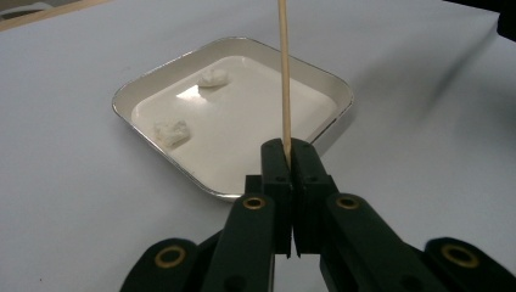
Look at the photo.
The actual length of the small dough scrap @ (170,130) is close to 2.4 centimeters.
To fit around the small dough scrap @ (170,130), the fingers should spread 1.7 centimeters.
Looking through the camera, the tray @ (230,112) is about 21.8 centimeters away.
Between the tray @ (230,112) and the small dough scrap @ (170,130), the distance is 5.3 centimeters.
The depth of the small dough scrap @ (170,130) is 18.7 centimeters.
